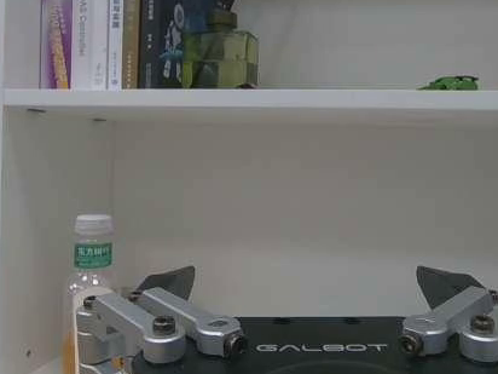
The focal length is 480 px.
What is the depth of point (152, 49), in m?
0.552
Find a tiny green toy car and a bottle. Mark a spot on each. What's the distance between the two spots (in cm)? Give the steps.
Tiny green toy car: pixel (456, 81), depth ≈ 49.4 cm
Bottle: pixel (223, 53), depth ≈ 60.0 cm
Offset in the image plane ≈ 26.0 cm
Depth offset = 60.0 − 49.4 = 10.6 cm
Straight-line distance = √(offset in the image plane² + depth offset²) = √(26.0² + 10.6²) = 28.1 cm
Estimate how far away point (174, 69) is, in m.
0.589
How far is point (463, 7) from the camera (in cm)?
66.6
